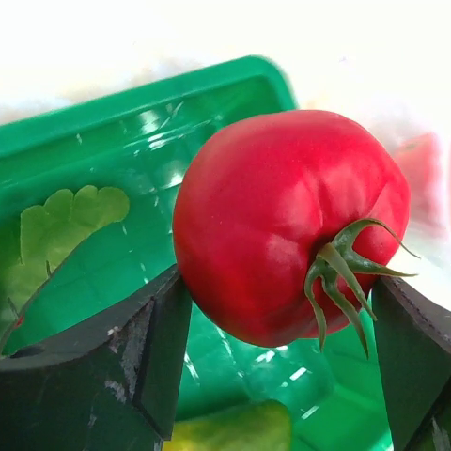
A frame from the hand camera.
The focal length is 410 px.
Input: Turning the picture a quarter turn clockwise, is the red tomato seen at (279, 216) then below or above the leaf seen at (54, 226)?
Output: Below
Input: Does the leaf seen at (54, 226) fail to be nearer the lens than the red tomato seen at (279, 216)?
Output: Yes
Input: If a divider were set up midway between the red tomato seen at (279, 216) and the leaf seen at (54, 226), which compartment would the red tomato seen at (279, 216) end up in, from the camera's view: right or left?
Output: Right
